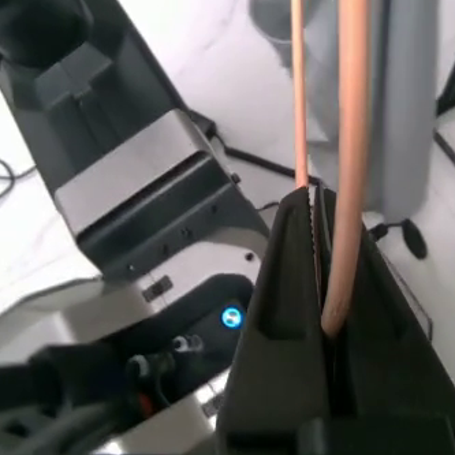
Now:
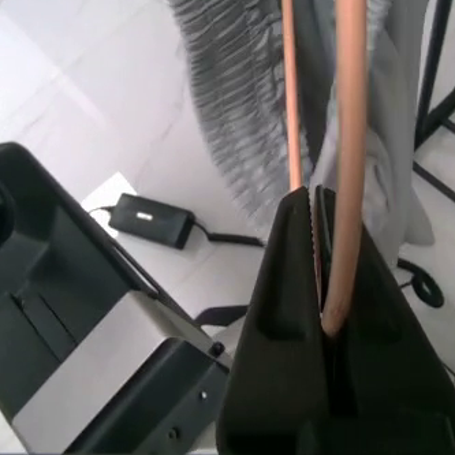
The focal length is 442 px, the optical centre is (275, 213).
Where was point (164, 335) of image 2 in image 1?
[197, 147]
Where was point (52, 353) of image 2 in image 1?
[99, 146]
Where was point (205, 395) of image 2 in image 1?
[219, 209]
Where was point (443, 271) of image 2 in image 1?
[432, 229]
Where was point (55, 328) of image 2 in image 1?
[104, 128]
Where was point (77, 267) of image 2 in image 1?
[133, 84]
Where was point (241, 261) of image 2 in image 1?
[250, 179]
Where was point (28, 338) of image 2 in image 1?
[80, 132]
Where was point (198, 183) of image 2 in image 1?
[229, 100]
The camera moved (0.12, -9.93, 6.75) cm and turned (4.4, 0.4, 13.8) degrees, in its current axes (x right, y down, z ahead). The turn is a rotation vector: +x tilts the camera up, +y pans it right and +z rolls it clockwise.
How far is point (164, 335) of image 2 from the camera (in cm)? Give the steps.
Same point in image 1: (197, 147)
Lens distortion: small
Without the rotation = (197, 147) rotated by (-4.4, -0.4, -13.8) degrees = (185, 202)
Disparity in y = 202 − 335 = -133 px
Pixels from centre = 202 − 213 = -11 px
Depth = (focal length × move down − pixels from centre × move ahead) ÷ disparity = (442 × (-9.93) − (-11) × 6.75) ÷ (-133) = (-4389.06 − (-74.25)) ÷ (-133) = -4314.81 ÷ (-133) = 32.4 cm
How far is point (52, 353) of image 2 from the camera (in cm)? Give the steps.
Same point in image 1: (99, 146)
Lens distortion: small
Without the rotation = (99, 146) rotated by (-4.4, -0.4, -13.8) degrees = (89, 224)
Disparity in y = 224 − 353 = -129 px
Pixels from centre = 224 − 213 = 11 px
Depth = (focal length × move down − pixels from centre × move ahead) ÷ disparity = (442 × (-9.93) − 11 × 6.75) ÷ (-129) = (-4389.06 − 74.25) ÷ (-129) = -4463.31 ÷ (-129) = 34.6 cm
